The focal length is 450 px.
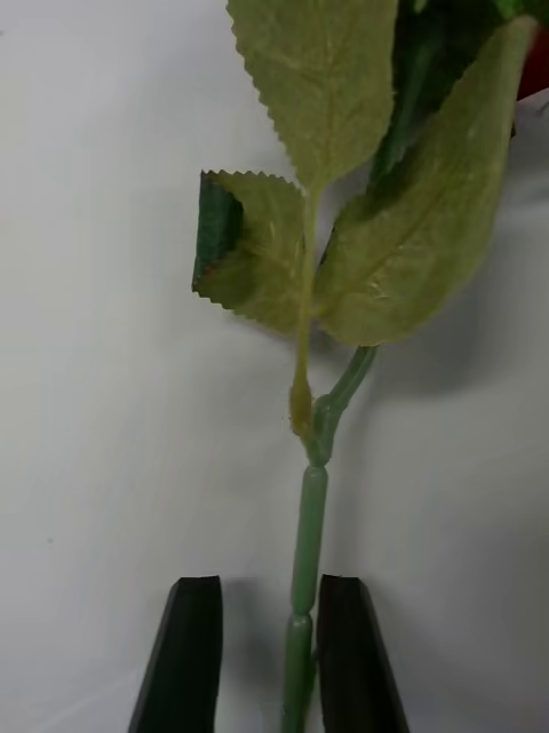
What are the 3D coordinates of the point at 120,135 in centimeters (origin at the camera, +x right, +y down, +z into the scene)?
(-4.4, -6.7, 12.8)

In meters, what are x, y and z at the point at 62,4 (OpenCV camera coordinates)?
(-0.065, -0.112, 0.137)

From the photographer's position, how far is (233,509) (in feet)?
0.364

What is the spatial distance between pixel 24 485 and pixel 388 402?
9.8 cm

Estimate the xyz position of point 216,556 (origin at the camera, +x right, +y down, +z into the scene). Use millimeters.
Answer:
(-14, 47, 110)

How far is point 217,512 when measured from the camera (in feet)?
0.365

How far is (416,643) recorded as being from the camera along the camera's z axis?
3.98 inches

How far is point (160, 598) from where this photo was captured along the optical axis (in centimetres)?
11.1

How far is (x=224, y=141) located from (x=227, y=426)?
3.06 inches

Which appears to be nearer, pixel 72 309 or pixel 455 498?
pixel 455 498

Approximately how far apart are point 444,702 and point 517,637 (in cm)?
2.2

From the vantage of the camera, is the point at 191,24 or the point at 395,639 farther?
the point at 191,24

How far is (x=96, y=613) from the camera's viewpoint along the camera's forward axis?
0.113m

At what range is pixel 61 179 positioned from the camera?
5.10 inches

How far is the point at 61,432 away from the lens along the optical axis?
0.120 metres

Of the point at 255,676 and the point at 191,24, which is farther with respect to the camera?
the point at 191,24

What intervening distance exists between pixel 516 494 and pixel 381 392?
0.124 ft

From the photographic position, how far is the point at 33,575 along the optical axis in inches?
4.59

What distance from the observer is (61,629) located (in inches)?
4.49

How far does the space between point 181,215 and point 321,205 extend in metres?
0.038

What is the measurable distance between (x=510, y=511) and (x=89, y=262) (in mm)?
124
